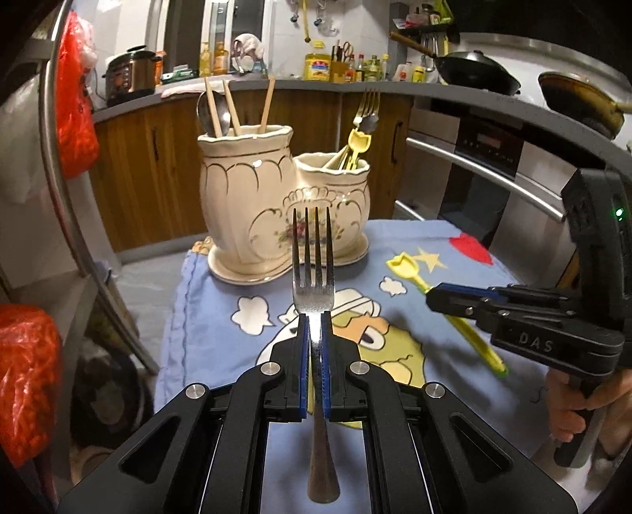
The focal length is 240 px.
Query: What's farther from the viewpoint: the spot at pixel (362,132) or the fork @ (314,300)?
Result: the spot at pixel (362,132)
Query: Tell me the distance between the camera and the spot at pixel (409,238). No need to be exact.
Result: 0.34 meters
Query: Based on this photo, what's the distance between the fork @ (314,300) and the spot at pixel (409,238)? No need to be exact.
Result: 0.25 meters
Query: What depth would a depth sensor at the camera report for the spot at pixel (415,159)? No need to be exact.
Result: 0.66 meters
Query: How far does the spot at pixel (189,312) lie from the point of view of this shot? No need to be exact.
Result: 0.21 meters
Query: How far does the spot at pixel (295,386) lie from the point of view of this shot? No need to be exact.
Result: 0.07 meters
Query: Judging from the image, how far is the spot at pixel (295,386) from the spot at pixel (362,132)? No need to be exact.
Result: 0.26 meters
Query: Tell me whether the spot at pixel (485,138) is closer to the camera than the spot at pixel (130,273).
Result: yep
